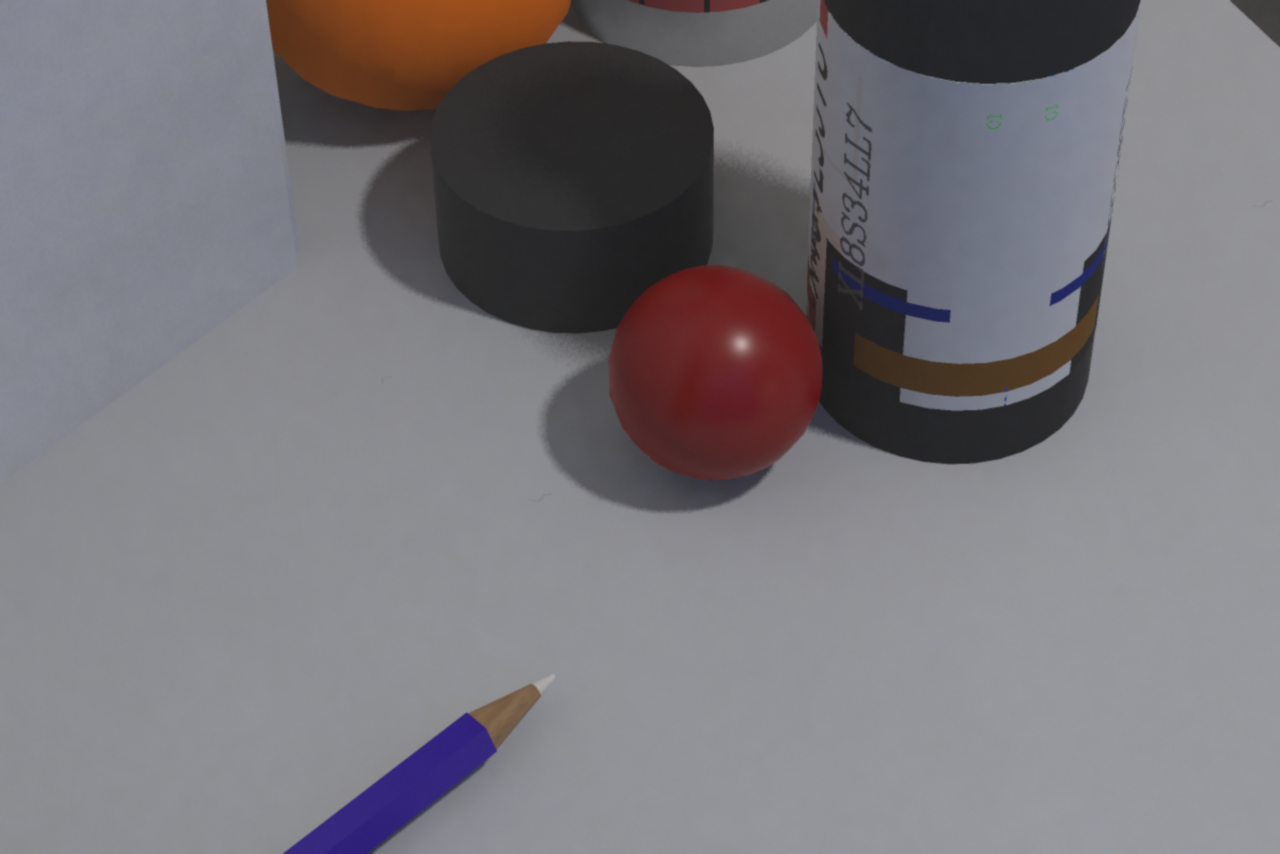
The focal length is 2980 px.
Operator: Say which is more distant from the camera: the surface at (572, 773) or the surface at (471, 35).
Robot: The surface at (471, 35).
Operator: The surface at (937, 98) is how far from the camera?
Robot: 49.8 cm.
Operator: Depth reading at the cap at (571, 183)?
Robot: 57.6 cm.
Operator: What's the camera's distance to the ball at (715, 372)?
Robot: 53.3 cm.
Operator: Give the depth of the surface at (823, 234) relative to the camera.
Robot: 54.4 cm.
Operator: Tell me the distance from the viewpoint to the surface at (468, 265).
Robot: 58.7 cm.
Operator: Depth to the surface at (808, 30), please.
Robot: 65.0 cm.
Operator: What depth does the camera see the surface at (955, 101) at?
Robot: 49.8 cm.
